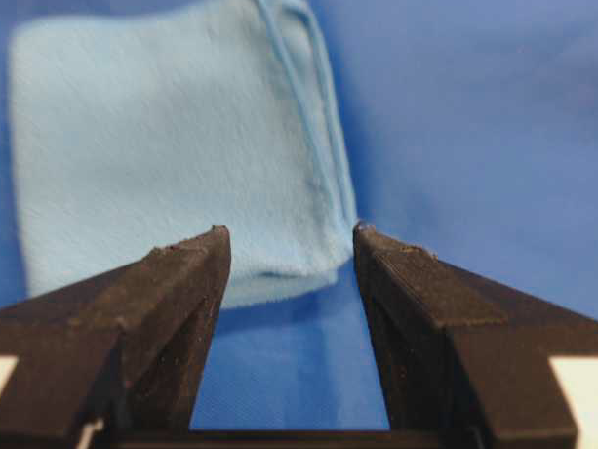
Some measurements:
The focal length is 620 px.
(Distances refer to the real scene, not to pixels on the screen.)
Pixel (83, 225) lies at a distance from pixel (231, 330) of about 7.8 centimeters.
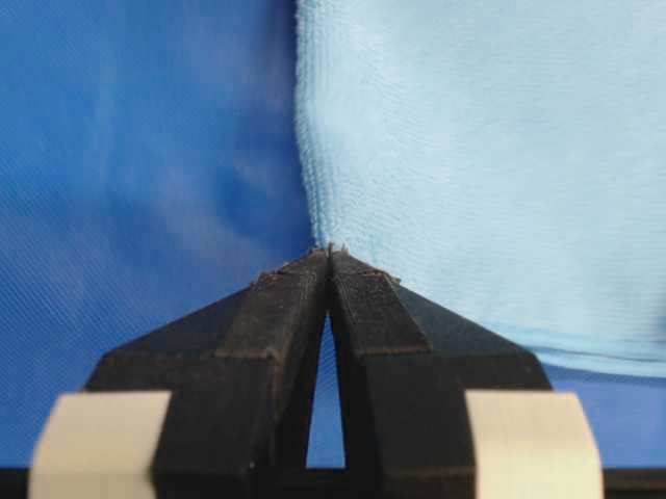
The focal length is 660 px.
Pixel (535, 132) lies at a distance from pixel (160, 77) of about 12.4 centimeters.
